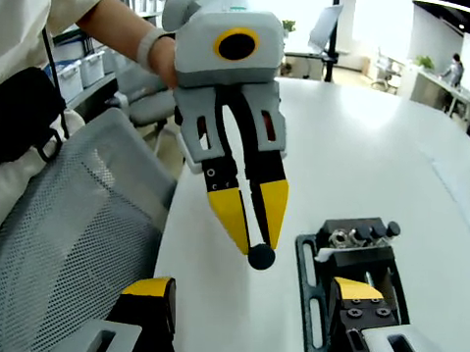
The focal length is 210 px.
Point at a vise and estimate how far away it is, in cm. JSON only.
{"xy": [354, 262], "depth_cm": 18.5}
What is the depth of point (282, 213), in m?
0.140
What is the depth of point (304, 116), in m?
0.494
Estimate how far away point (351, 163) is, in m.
0.365
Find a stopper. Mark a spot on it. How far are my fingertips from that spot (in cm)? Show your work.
Where the fingertips would meet: pixel (252, 276), depth ≈ 12.5 cm
Stopper: pixel (261, 255), depth ≈ 13.2 cm
Ahead = object depth - fingertip depth = 13.2 - 12.5 = 0.7 cm
Right of the fingertips ≈ 0.6 cm
Down from the fingertips ≈ -1.2 cm
Total distance = √(ahead² + right² + down²) = √(0.7² + 0.6² + (-1.2)²) = 1.5 cm
